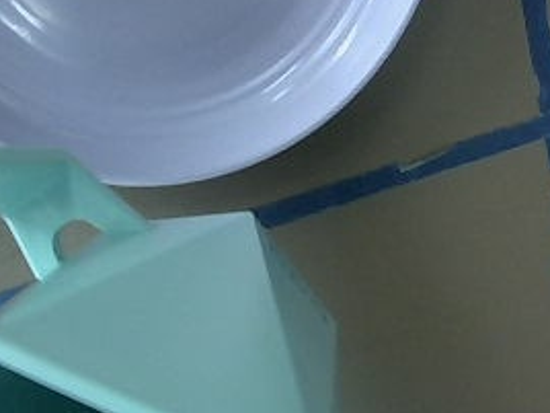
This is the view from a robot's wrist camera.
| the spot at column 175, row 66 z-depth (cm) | 33.9 |
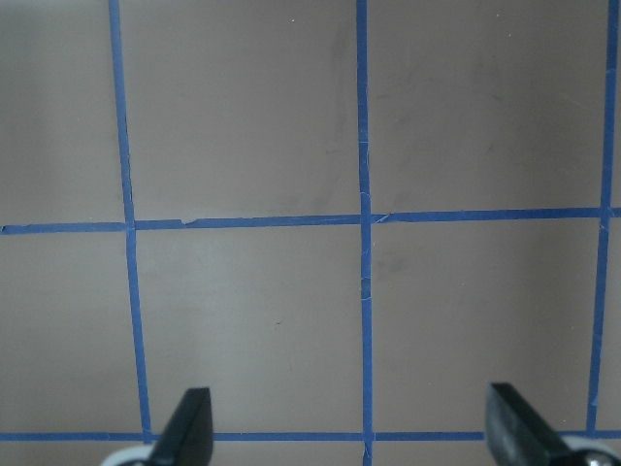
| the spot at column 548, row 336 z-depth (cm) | 46.1 |
